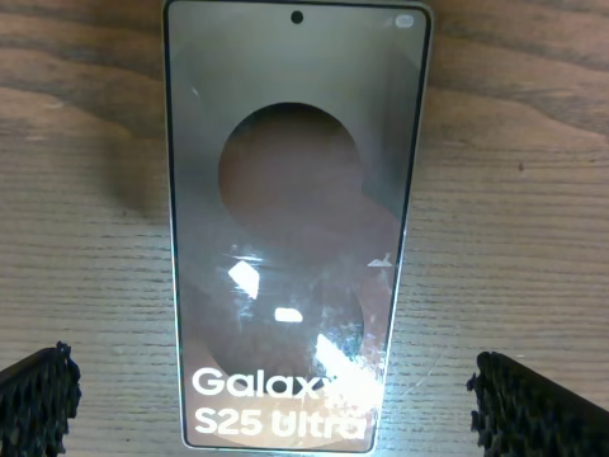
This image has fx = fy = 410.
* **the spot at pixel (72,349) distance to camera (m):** 0.15
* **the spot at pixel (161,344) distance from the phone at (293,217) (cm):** 7
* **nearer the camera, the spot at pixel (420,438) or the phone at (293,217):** phone at (293,217)
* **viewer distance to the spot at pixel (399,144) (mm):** 129
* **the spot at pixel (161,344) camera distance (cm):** 16
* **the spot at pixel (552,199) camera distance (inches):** 6
